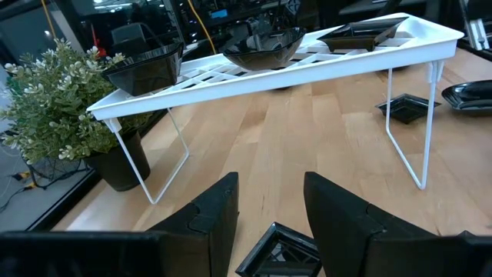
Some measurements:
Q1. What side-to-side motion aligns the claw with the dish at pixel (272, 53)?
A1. Right by 1.1 centimeters.

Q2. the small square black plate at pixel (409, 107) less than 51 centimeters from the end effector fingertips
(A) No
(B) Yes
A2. B

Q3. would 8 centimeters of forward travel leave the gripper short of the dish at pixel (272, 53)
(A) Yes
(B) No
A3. A

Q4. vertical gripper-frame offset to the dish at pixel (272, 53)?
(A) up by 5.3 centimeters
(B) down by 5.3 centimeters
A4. A

